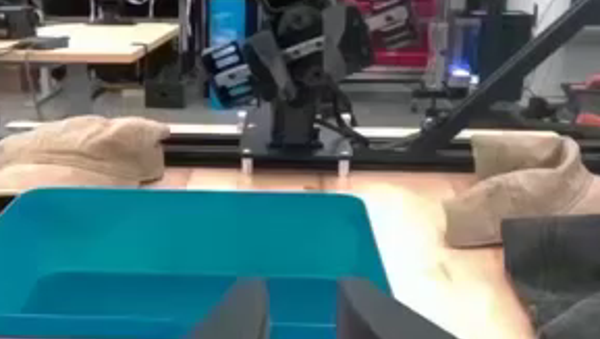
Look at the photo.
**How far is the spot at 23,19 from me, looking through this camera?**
Approx. 2.168 m.

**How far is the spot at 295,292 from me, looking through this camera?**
Approx. 0.500 m.

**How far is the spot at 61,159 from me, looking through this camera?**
Approx. 0.648 m.

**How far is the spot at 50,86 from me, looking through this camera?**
Approx. 2.732 m.

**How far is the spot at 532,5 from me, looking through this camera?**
Approx. 4.695 m.

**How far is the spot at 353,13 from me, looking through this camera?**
Approx. 0.567 m.

